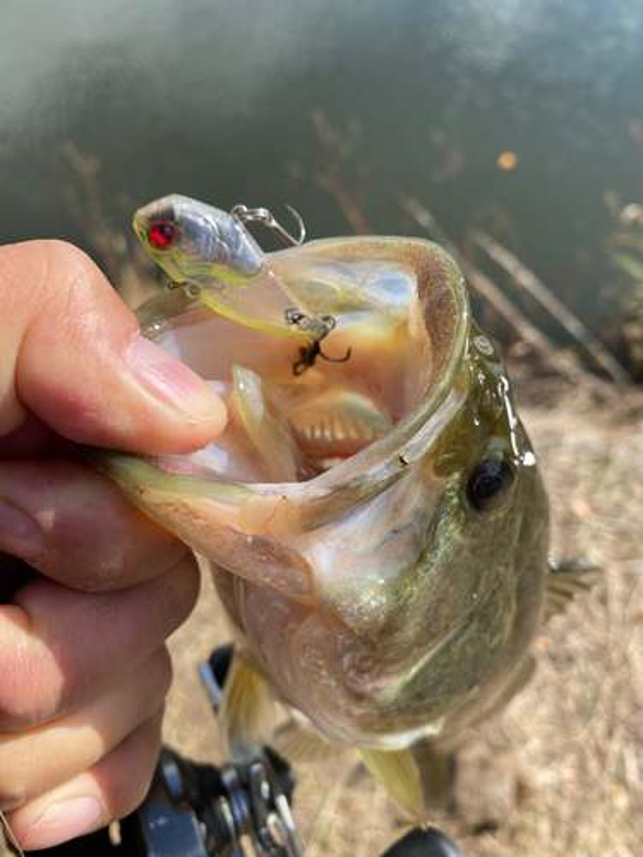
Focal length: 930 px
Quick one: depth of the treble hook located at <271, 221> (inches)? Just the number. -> 6.3
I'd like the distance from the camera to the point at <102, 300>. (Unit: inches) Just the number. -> 5.8
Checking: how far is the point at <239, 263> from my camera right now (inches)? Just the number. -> 5.9
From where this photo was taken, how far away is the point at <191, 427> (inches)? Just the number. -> 5.8
